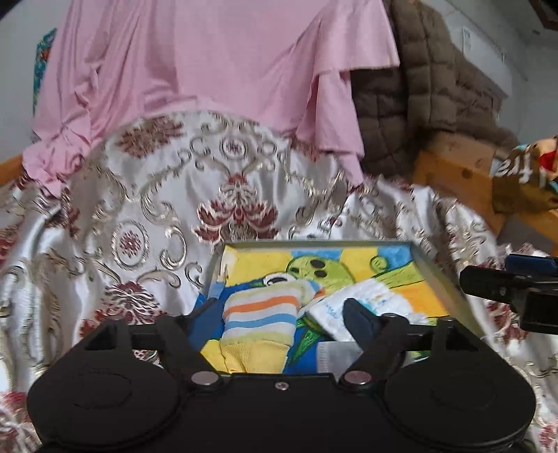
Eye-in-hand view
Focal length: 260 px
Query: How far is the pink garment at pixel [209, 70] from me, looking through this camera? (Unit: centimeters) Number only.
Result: 69.1
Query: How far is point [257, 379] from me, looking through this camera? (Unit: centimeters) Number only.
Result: 6.1
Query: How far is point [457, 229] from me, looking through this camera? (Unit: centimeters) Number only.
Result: 40.5
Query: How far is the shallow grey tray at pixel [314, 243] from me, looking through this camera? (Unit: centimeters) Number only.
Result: 44.0
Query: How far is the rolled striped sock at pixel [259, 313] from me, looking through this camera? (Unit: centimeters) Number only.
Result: 27.9
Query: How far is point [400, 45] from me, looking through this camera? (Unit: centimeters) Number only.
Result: 51.8
